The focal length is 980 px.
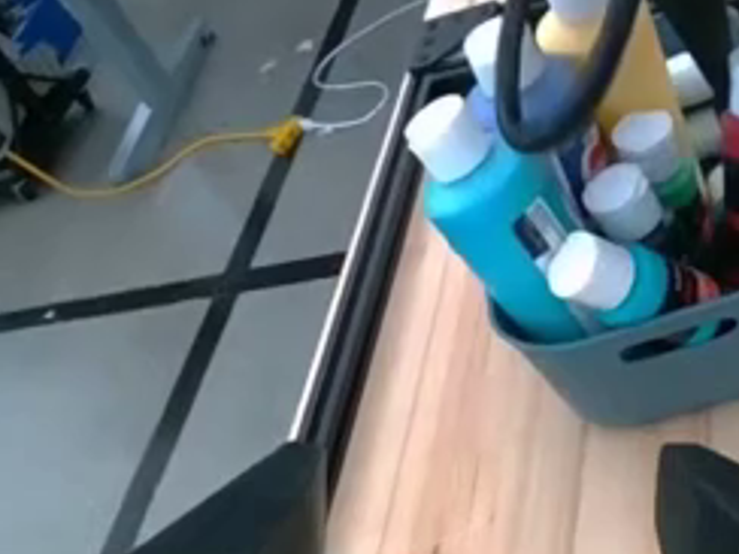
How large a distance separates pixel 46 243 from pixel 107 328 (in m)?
0.545

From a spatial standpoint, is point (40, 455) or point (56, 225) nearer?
point (40, 455)

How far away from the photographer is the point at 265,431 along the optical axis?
1.832 metres

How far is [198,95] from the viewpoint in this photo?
294.5cm

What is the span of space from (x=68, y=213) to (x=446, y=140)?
258.9 cm

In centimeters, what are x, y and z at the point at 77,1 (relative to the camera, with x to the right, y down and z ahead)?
(-80.7, -76.0, 277.6)

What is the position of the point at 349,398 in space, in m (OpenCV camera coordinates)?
(-0.010, 0.066, 0.533)

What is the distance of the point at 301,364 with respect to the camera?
1920 millimetres

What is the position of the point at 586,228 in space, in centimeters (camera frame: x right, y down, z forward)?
(9.0, -2.0, 40.6)

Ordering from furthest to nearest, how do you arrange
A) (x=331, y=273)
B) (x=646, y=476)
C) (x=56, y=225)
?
(x=56, y=225), (x=331, y=273), (x=646, y=476)

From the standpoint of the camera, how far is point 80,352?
2.299 metres

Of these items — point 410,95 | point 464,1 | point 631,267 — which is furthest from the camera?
point 464,1

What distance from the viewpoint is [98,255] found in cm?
257.7

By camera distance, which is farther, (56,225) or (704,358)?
(56,225)

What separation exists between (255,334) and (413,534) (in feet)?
5.278

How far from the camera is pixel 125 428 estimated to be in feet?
6.667

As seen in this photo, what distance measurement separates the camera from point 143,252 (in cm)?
248.7

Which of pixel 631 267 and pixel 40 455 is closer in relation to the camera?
pixel 631 267

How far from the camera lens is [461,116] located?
0.378 m

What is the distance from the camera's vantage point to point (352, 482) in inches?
19.58

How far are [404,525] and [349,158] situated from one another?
1931 millimetres

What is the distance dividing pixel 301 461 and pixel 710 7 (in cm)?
30.9
